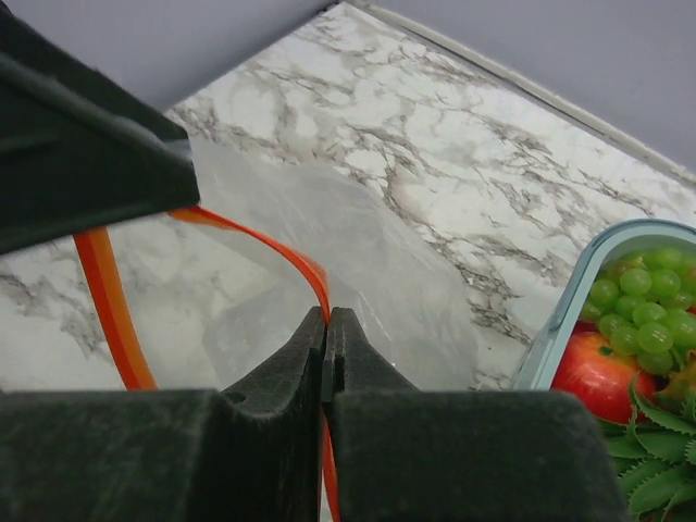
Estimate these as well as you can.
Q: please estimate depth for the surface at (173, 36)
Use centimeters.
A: About 56.4 cm
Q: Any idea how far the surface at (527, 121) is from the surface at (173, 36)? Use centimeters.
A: About 49.5 cm
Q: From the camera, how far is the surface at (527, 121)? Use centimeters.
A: About 59.4 cm
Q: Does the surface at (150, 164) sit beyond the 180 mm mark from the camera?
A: No
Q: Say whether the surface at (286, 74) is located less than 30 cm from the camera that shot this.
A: No
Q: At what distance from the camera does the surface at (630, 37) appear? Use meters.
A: About 0.518 m
